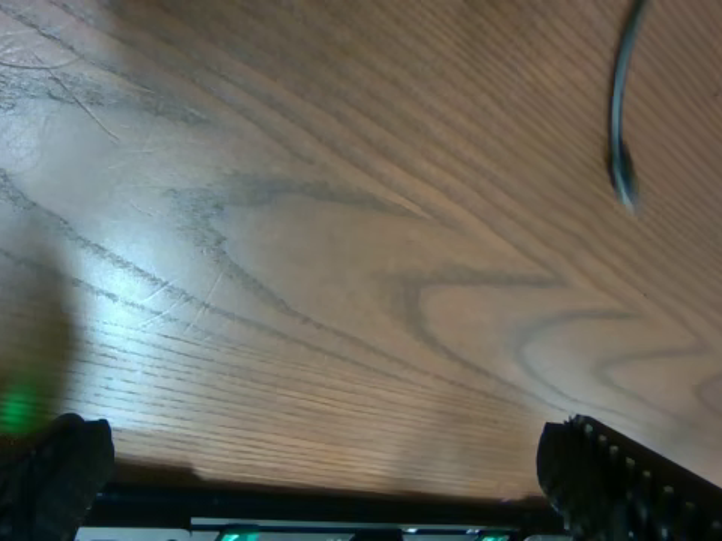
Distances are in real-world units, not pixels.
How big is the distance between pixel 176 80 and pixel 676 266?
30.8cm

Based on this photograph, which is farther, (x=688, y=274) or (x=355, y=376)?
(x=688, y=274)

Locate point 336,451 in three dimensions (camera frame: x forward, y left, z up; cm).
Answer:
(30.5, 1.6, -11.4)

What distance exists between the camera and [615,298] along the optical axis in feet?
1.027

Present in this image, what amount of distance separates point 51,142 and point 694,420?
54.5 cm

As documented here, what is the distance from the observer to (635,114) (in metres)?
0.234

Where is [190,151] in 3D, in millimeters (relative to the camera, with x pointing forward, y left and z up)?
(171, 61, 43)

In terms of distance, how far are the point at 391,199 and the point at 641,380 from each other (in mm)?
291

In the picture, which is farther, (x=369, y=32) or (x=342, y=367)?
(x=342, y=367)

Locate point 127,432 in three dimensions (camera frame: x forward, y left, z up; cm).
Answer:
(23.7, 11.8, -8.1)

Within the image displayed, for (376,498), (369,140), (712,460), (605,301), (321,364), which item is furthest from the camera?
(712,460)

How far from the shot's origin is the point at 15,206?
0.160 metres

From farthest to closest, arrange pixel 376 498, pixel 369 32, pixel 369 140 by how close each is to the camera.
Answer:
1. pixel 376 498
2. pixel 369 140
3. pixel 369 32

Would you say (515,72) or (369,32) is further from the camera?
(515,72)

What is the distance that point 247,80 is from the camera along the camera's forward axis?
16.5 centimetres

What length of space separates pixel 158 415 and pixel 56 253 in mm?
103

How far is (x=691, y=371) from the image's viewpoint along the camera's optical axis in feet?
1.337

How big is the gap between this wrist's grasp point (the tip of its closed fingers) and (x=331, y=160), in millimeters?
125

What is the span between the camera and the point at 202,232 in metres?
0.190

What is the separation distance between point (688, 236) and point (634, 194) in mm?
67

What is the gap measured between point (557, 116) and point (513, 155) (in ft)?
0.079

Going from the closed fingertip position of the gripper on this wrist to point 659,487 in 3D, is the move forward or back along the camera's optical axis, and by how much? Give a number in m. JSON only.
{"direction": "back", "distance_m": 0.023}

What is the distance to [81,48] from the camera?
142mm

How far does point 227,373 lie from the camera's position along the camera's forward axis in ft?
0.779

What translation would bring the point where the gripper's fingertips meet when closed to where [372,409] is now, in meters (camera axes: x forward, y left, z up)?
(0.198, -0.014, -0.049)

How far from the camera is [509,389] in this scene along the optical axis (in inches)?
13.07

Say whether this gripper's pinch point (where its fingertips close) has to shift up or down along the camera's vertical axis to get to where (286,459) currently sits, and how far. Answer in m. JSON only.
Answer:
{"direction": "down", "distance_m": 0.080}
